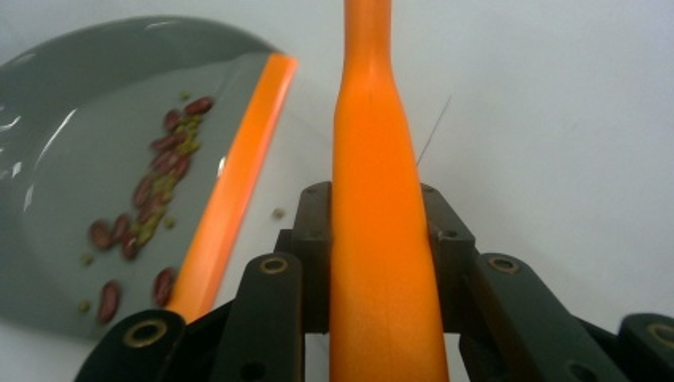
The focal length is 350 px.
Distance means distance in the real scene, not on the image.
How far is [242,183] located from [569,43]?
20.6cm

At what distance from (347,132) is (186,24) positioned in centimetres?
21.1

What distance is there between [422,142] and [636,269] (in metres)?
0.10

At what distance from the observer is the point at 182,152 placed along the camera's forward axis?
0.631 ft

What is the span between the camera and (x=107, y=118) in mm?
212

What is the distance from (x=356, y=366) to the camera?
67mm

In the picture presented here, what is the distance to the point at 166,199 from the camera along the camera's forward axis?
178 mm

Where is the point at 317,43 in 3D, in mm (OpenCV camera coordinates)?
(-12, -97, 225)

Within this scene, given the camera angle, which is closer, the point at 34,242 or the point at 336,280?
the point at 336,280

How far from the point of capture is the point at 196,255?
15.9 centimetres

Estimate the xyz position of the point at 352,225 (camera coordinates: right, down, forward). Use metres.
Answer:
(0.004, 0.008, 0.084)

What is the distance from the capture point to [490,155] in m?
0.17

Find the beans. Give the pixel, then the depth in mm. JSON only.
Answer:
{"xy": [159, 194], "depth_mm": 180}

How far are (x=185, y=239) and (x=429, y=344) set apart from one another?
0.13m

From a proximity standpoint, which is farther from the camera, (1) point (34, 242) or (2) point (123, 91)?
(2) point (123, 91)

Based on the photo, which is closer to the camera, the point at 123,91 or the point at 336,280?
the point at 336,280

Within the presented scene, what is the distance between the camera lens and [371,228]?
0.08 metres

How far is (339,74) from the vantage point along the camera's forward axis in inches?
8.24
